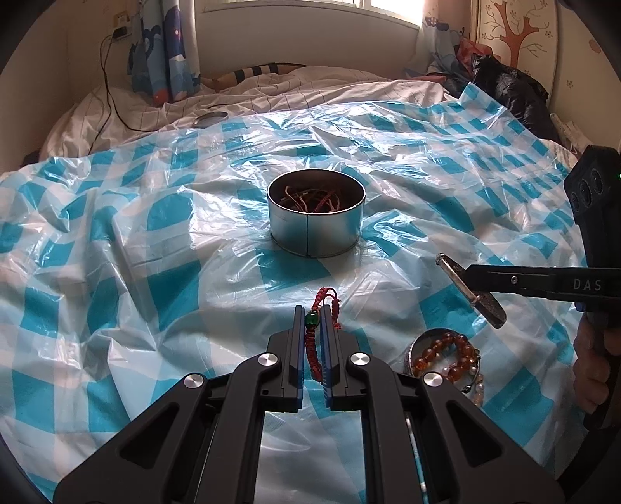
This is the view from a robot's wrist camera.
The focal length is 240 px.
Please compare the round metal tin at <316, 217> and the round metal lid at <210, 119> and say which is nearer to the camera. the round metal tin
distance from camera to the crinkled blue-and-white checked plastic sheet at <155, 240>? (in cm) 20.6 centimeters
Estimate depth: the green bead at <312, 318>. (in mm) 121 millimeters
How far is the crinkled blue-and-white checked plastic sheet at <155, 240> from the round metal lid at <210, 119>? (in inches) 19.6 inches
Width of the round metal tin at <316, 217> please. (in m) 0.088 meters
